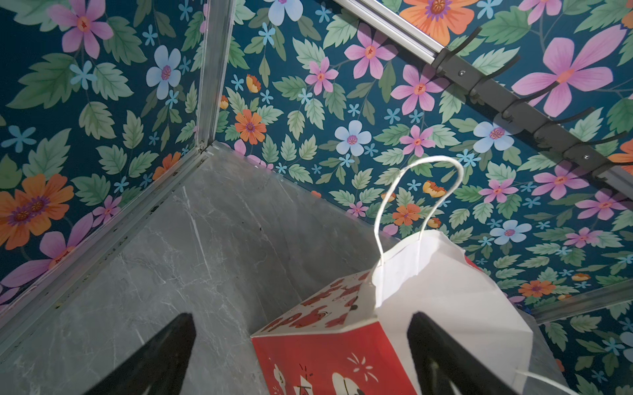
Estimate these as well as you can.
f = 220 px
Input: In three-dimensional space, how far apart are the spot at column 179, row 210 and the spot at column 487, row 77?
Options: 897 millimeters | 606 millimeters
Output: 606 millimeters
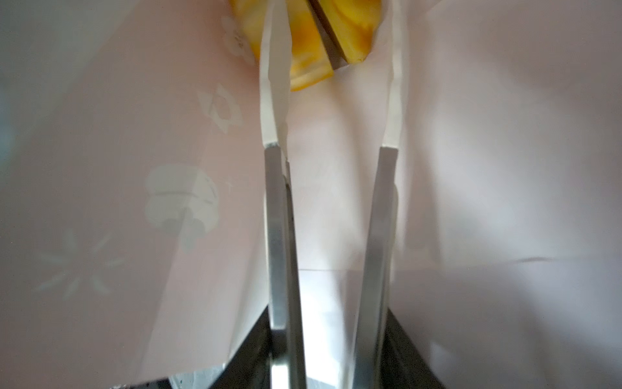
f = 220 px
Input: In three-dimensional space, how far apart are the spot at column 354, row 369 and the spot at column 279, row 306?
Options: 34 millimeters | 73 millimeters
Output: 34 millimeters
